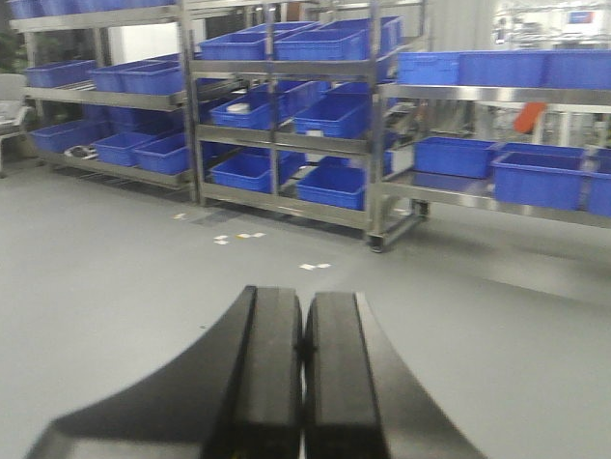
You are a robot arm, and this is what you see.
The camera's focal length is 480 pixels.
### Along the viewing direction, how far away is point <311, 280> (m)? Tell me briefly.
Depth: 2.25 meters.

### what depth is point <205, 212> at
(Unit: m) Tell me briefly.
I'd say 3.17 meters.

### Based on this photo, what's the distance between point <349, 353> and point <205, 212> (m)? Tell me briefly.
Approximately 3.16 meters.

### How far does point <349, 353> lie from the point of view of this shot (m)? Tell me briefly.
Approximately 0.09 meters.

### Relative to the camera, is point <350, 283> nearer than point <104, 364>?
no

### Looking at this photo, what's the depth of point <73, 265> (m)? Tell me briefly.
2.45 meters or so.

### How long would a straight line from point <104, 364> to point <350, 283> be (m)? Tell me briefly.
Straight line: 1.08 meters.

